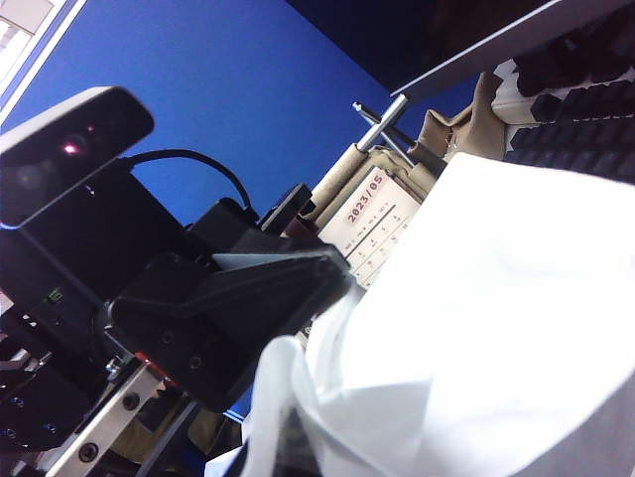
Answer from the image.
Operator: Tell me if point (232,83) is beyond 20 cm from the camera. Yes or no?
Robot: Yes
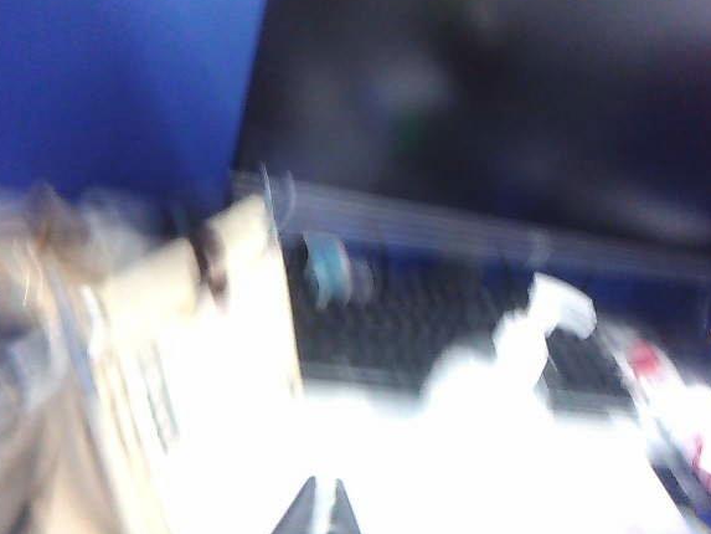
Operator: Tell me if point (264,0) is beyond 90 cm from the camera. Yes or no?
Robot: No
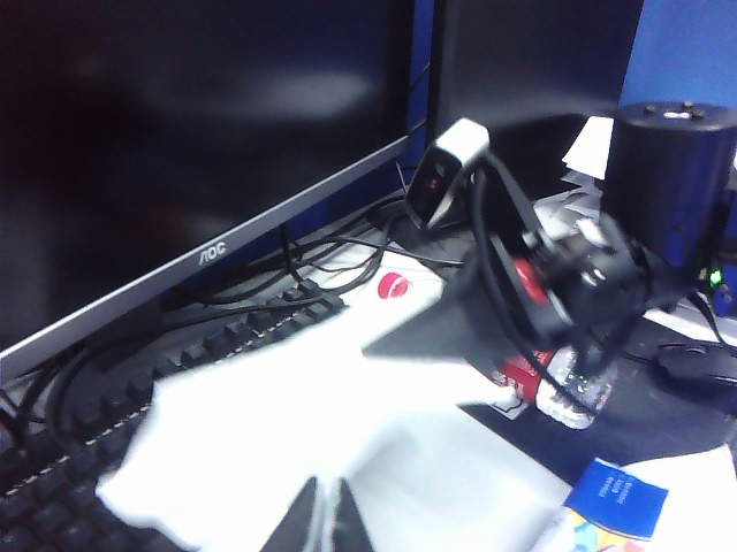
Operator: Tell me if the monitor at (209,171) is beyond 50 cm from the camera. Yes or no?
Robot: No
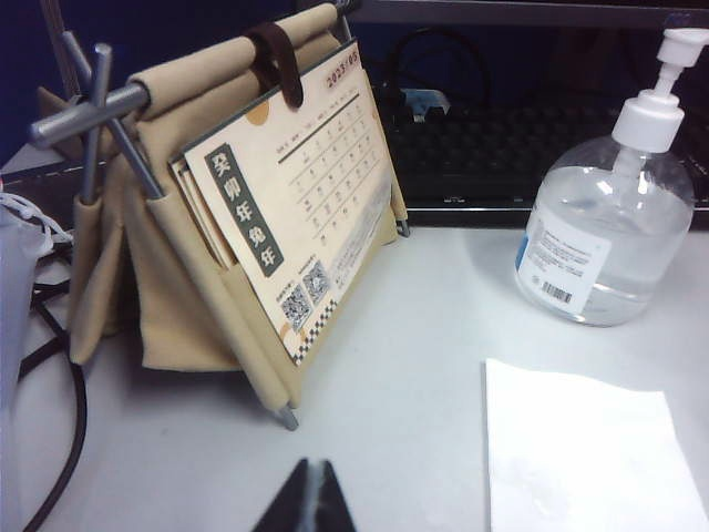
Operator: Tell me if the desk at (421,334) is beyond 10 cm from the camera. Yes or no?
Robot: Yes
